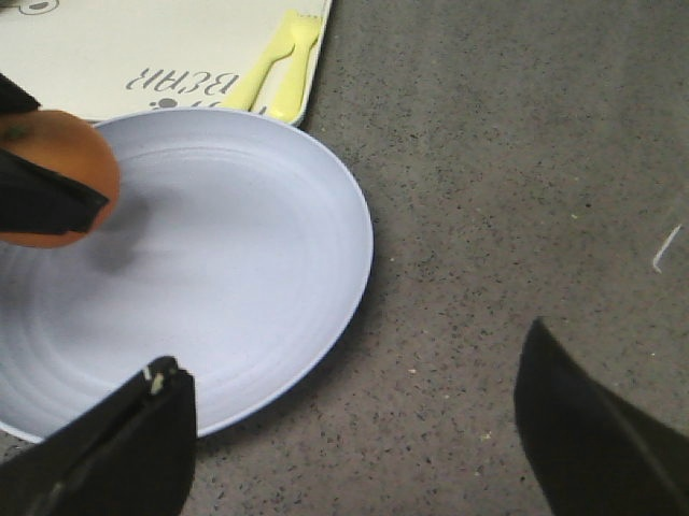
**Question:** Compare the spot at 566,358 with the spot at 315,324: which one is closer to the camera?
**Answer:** The spot at 566,358.

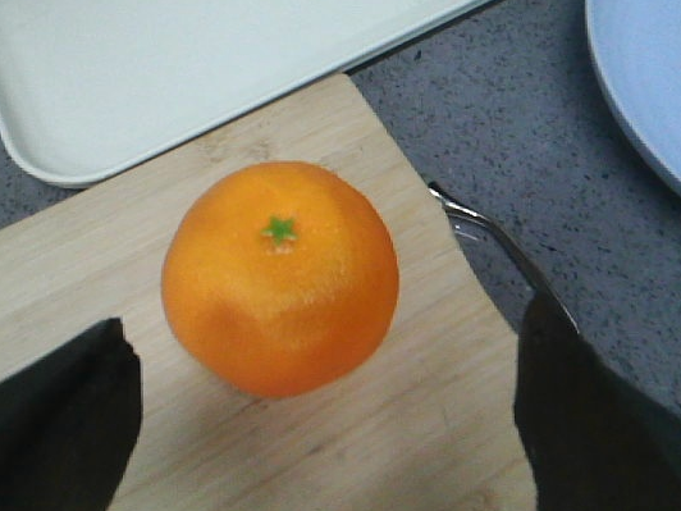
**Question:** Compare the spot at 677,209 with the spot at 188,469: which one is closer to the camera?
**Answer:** The spot at 188,469.

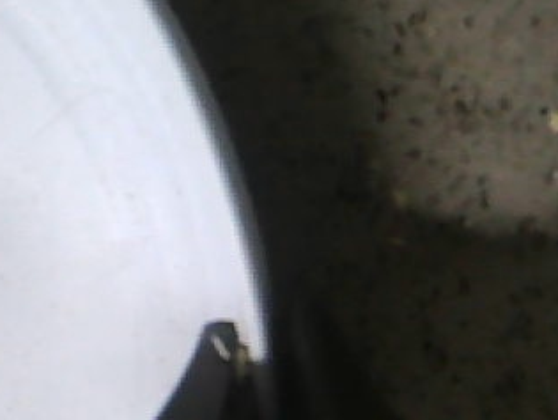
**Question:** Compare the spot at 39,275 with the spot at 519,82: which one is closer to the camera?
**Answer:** The spot at 519,82.

